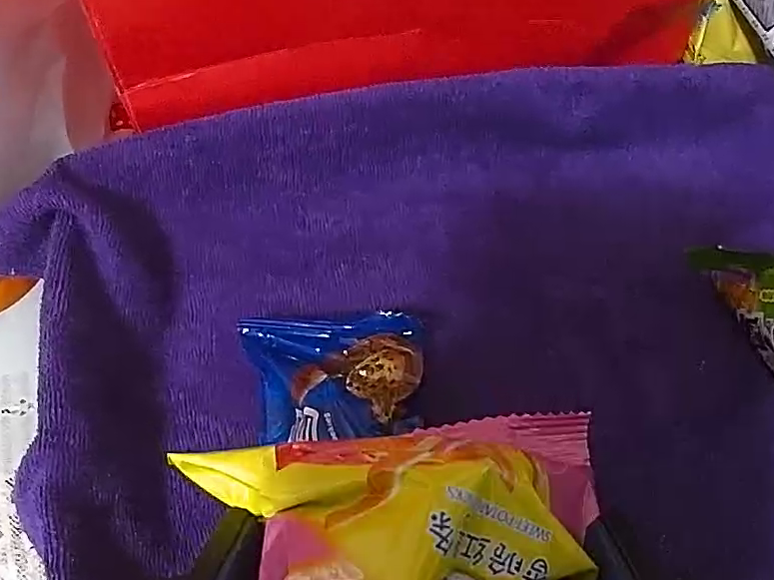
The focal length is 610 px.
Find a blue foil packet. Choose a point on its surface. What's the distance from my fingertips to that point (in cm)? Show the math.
Where the fingertips would meet: at (420, 523), depth ≈ 13.1 cm
Blue foil packet: at (336, 380), depth ≈ 16.4 cm
Ahead = object depth − fingertip depth = 16.4 − 13.1 = 3.3 cm
Right of the fingertips ≈ -2.3 cm
Down from the fingertips ≈ -3.0 cm
Total distance = √(ahead² + right² + down²) = √(3.3² + (-2.3)² + (-3.0)²) = 5.0 cm
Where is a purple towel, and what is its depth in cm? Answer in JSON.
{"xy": [530, 214], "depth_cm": 20.8}
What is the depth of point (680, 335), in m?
0.19
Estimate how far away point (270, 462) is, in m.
0.10
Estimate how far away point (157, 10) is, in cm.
14.7
